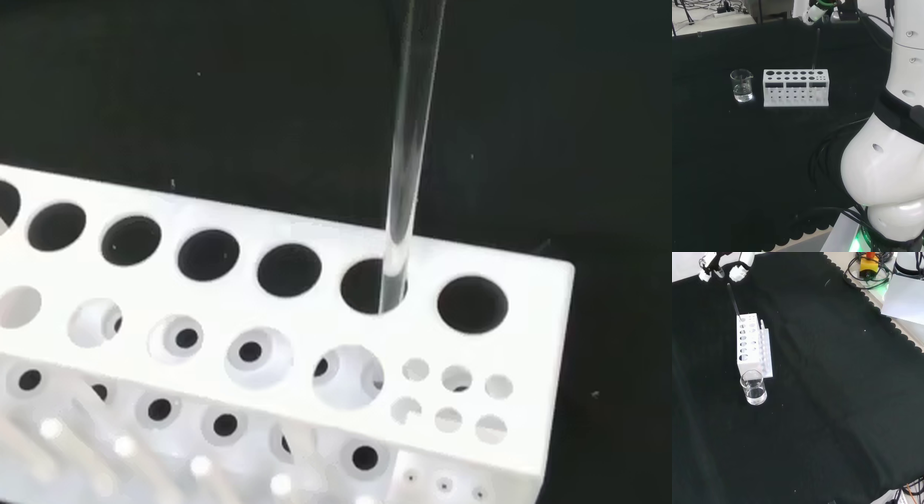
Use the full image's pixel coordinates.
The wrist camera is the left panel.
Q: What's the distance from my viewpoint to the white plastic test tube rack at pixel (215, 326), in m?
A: From the lens, the white plastic test tube rack at pixel (215, 326) is about 0.287m away.
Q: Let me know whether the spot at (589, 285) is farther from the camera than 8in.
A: yes
